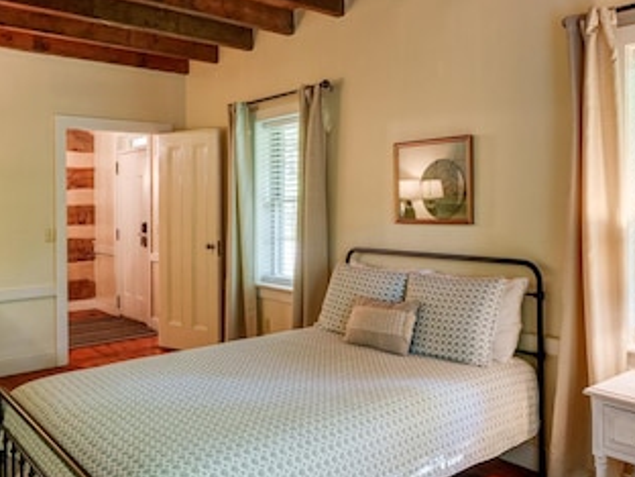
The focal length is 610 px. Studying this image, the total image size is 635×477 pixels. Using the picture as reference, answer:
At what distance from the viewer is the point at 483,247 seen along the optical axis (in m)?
3.23

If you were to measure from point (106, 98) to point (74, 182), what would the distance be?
8.79 feet

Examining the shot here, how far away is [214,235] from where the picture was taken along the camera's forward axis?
5349 mm

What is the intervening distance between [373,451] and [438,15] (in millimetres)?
2406

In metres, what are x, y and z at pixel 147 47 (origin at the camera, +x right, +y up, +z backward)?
(-1.34, 1.55, -5.04)

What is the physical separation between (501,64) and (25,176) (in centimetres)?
401

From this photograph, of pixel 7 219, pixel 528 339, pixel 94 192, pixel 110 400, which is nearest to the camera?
pixel 110 400

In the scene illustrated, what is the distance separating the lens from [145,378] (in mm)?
2739

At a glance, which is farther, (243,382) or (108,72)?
(108,72)

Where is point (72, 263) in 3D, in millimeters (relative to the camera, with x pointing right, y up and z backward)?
(-2987, -287, -8024)

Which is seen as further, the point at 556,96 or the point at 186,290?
the point at 186,290

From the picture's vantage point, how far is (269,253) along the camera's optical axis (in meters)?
4.98

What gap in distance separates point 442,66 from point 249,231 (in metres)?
2.16

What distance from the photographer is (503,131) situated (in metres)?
3.07

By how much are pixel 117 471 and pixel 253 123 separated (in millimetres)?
3436

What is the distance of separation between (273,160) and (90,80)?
6.14 feet

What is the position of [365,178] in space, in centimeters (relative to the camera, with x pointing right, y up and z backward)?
(33, 40, -399)

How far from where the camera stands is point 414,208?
11.8ft

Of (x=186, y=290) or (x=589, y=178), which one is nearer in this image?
(x=589, y=178)

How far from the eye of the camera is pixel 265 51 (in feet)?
15.7

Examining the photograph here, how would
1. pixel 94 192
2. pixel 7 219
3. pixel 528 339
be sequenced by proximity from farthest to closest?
pixel 94 192 > pixel 7 219 > pixel 528 339

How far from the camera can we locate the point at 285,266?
4.89 metres

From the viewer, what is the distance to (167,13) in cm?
443
